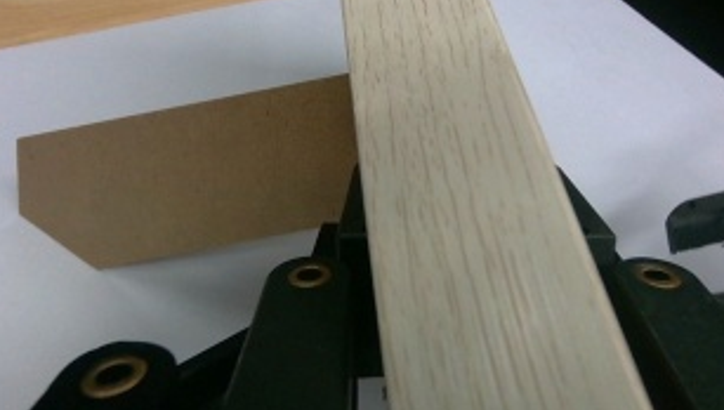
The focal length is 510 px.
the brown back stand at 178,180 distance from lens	21.8cm.
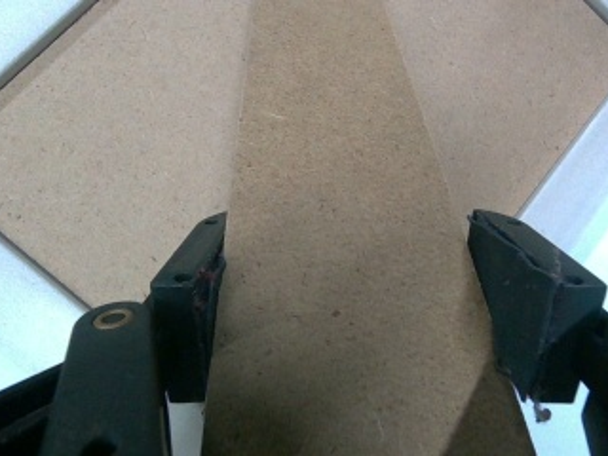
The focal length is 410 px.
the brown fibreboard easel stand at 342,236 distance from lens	8.9cm.
